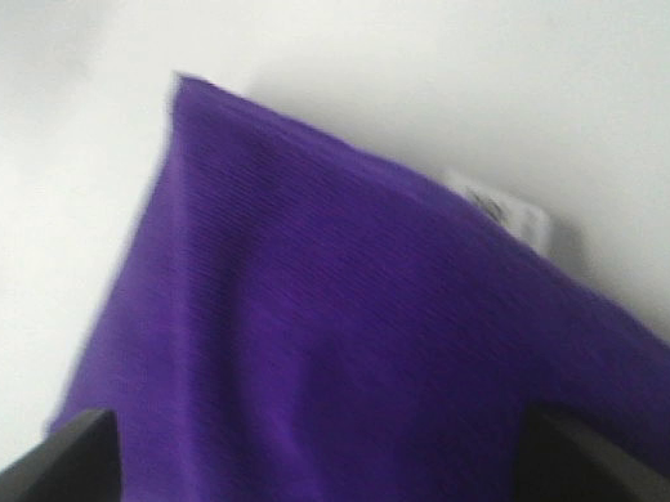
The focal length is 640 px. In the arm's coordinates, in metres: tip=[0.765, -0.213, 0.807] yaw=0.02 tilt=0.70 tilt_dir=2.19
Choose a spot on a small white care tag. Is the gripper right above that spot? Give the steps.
Small white care tag: at (526, 222)
Where the gripper would land: (427, 439)
Error right in the image ≈ 0.033 m
Error up in the image ≈ 0.063 m
Image right, in the arm's axes = (cos(yaw), sin(yaw)) = (cos(0.02), sin(0.02)) = (1.000, 0.020)
Image up, in the arm's axes = (-sin(yaw), cos(yaw)) = (-0.020, 1.000)
Move = error right × image right + error up × image up = 0.033 × (1.000, 0.020) + 0.063 × (-0.020, 1.000) = (0.032, 0.064) m
Goal = tip + move = (0.765, -0.213) + (0.032, 0.064) = (0.797, -0.149) m
Distance to move = √(0.032² + 0.064²) = 0.072 m
Lined up (within 0.02 m)? 0.072 ≥ 0.02, so no
